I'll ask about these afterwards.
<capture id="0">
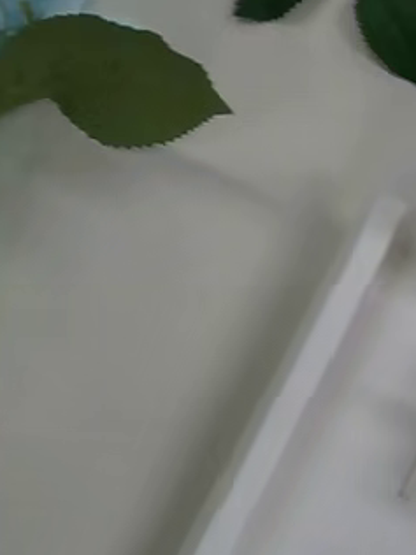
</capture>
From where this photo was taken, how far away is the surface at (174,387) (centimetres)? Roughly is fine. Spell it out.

Thirty-two centimetres.

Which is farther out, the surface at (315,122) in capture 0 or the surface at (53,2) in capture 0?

The surface at (315,122) in capture 0.

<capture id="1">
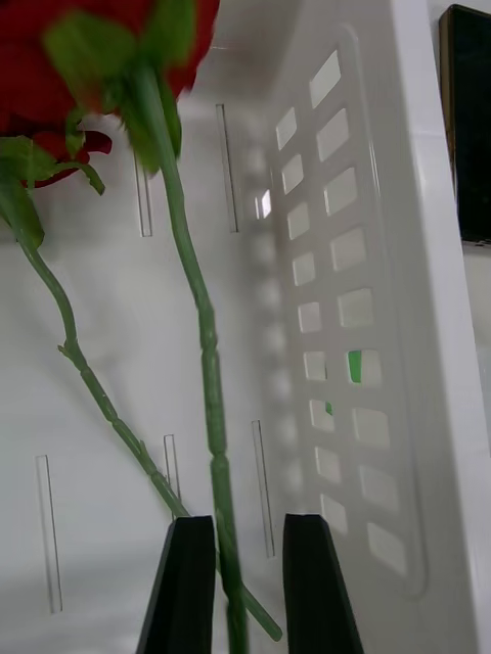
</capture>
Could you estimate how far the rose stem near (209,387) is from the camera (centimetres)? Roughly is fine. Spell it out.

Twenty-one centimetres.

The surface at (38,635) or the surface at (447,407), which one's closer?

The surface at (447,407).

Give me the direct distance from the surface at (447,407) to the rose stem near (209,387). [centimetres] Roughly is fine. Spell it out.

Twelve centimetres.

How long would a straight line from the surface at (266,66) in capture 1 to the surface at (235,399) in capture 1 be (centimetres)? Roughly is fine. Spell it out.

Eighteen centimetres.

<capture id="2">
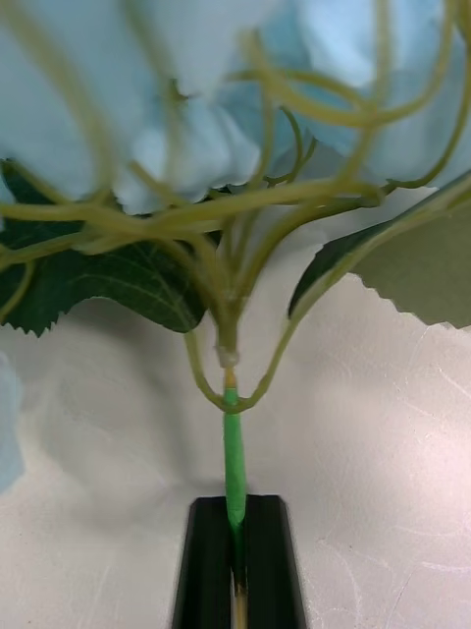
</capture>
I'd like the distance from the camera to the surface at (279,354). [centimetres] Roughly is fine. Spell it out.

Eleven centimetres.

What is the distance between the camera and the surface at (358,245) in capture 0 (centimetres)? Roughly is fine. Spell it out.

Twenty-eight centimetres.

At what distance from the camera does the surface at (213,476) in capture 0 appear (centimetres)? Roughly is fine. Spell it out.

Thirty-two centimetres.

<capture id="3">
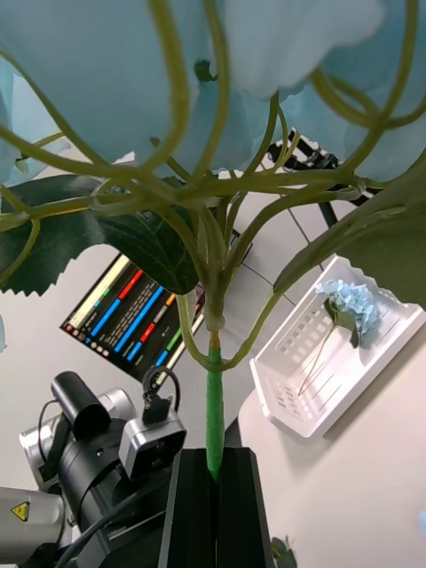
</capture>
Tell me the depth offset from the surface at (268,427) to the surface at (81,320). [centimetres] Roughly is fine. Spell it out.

One hundred twenty centimetres.

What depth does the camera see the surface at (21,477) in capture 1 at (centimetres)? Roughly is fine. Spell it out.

Nineteen centimetres.

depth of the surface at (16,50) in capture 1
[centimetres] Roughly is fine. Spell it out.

Twelve centimetres.

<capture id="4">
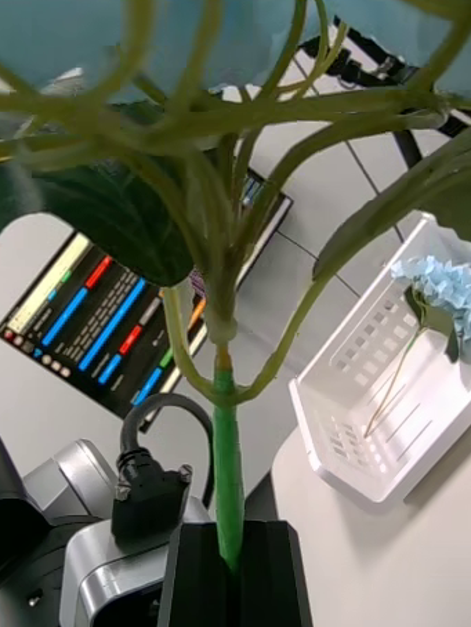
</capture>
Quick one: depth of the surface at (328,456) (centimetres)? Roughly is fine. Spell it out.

Seventy-four centimetres.

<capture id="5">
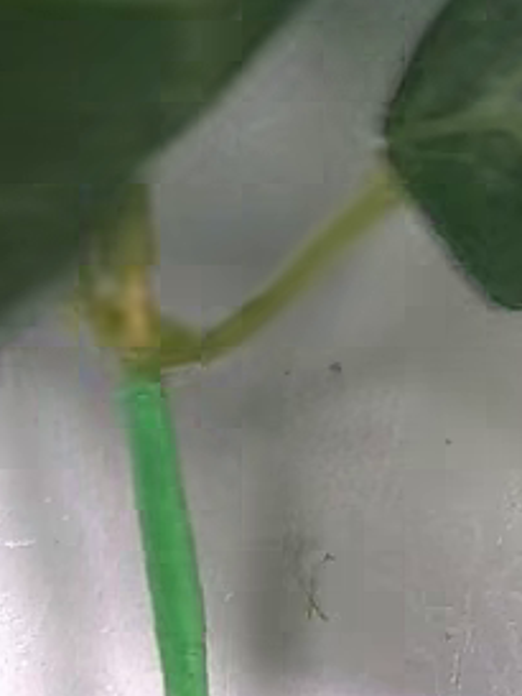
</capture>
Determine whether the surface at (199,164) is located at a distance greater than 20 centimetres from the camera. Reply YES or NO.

NO.

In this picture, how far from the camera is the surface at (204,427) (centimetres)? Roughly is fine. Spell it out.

Nine centimetres.

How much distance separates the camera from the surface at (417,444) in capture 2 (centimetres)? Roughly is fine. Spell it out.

Eleven centimetres.

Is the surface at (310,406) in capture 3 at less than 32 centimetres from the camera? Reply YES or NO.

NO.

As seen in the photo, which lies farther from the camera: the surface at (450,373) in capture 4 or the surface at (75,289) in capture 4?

The surface at (75,289) in capture 4.

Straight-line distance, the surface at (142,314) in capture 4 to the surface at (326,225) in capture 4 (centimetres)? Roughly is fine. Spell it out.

Ninety-two centimetres.

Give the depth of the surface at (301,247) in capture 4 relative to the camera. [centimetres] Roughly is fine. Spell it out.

Two hundred forty-four centimetres.

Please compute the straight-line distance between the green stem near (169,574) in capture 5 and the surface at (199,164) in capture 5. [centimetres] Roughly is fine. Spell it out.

Four centimetres.

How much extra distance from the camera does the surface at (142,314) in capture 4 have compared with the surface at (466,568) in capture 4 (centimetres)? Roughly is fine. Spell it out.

One hundred fifty centimetres.

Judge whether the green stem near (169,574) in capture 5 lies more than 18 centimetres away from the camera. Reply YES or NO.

NO.

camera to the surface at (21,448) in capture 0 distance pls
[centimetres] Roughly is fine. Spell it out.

Thirty-three centimetres.

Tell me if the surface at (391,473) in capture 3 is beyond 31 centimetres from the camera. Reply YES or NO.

YES.

